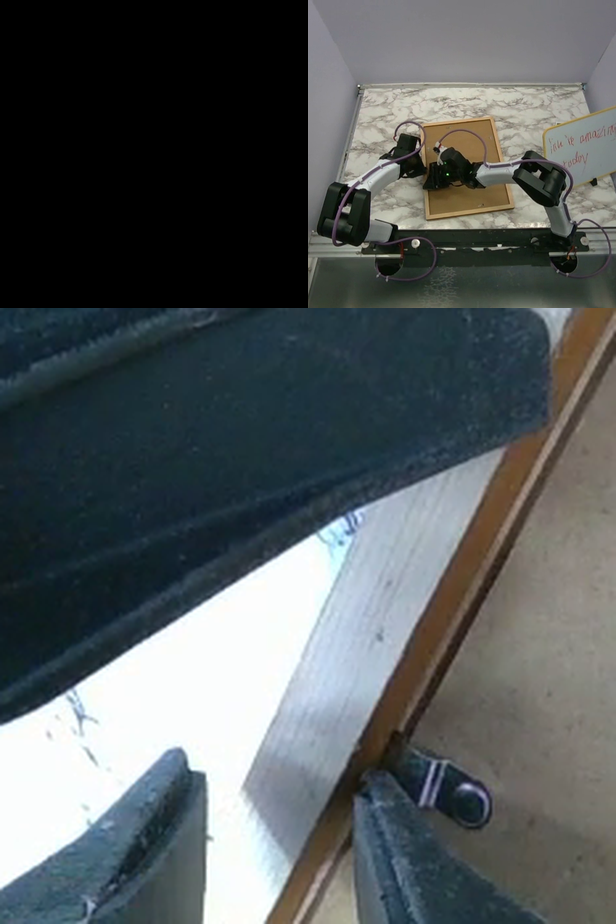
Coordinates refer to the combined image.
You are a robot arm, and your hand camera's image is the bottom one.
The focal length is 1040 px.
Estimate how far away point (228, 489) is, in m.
0.096
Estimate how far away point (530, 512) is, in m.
0.130
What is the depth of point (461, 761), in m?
0.142
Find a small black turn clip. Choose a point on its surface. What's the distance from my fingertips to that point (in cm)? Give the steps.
Where the fingertips would meet: pixel (276, 798), depth: about 14.9 cm
Small black turn clip: pixel (448, 792), depth: about 14.2 cm
Forward = object depth - fingertip depth = 14.2 - 14.9 = -0.7 cm
Right of the fingertips: about 2.4 cm
Down from the fingertips: about -0.2 cm
Distance = sqrt(forward^2 + right^2 + down^2) = sqrt((-0.7)^2 + 2.4^2 + (-0.2)^2) = 2.5 cm
